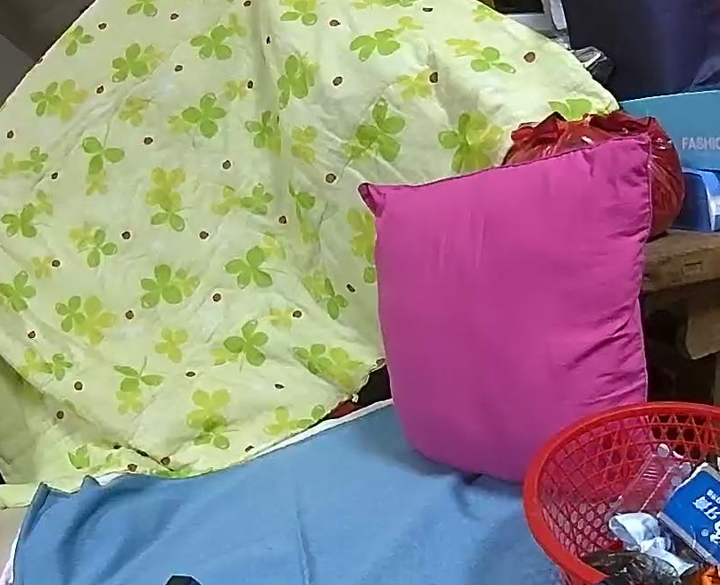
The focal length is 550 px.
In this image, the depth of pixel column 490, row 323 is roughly 544 millimeters.
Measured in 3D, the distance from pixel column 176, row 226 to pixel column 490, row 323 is 844 millimeters.
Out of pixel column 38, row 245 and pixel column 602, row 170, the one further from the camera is pixel column 38, row 245.
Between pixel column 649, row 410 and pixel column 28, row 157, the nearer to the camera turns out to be pixel column 649, row 410.
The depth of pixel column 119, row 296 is 1133 millimeters.
